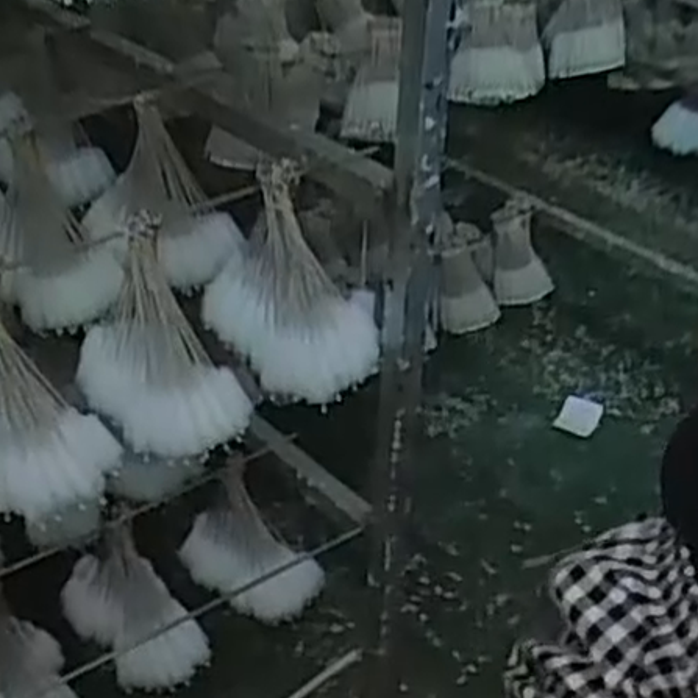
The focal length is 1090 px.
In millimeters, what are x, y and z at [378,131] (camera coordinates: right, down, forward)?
(34, -258, 1337)

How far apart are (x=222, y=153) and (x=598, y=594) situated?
2.861 ft

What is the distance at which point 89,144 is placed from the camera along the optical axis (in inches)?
50.32

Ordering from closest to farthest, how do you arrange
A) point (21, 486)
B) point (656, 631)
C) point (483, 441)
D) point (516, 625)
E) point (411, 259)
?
point (656, 631), point (21, 486), point (411, 259), point (516, 625), point (483, 441)

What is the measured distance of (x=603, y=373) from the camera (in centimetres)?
195.2

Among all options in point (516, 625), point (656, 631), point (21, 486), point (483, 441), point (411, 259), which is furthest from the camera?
point (483, 441)

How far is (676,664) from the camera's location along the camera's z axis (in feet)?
1.16

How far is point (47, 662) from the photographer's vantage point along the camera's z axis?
114.6cm

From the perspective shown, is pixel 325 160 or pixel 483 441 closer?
pixel 325 160

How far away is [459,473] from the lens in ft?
5.61

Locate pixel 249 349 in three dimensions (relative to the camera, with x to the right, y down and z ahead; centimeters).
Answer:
(-9.6, 0.1, 104.0)

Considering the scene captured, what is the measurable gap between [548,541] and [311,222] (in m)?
0.62

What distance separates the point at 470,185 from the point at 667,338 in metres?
0.45

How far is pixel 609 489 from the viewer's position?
5.674 ft

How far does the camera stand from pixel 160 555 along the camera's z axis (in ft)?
4.41

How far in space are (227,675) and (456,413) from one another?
0.69 metres

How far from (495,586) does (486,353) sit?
53.3 cm

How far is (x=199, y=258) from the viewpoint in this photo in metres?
1.12

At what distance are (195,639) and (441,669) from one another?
0.36 meters

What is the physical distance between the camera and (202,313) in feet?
3.57

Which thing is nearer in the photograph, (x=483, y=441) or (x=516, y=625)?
(x=516, y=625)

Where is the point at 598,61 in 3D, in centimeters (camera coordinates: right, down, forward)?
(32.1, -36.8, 146.3)
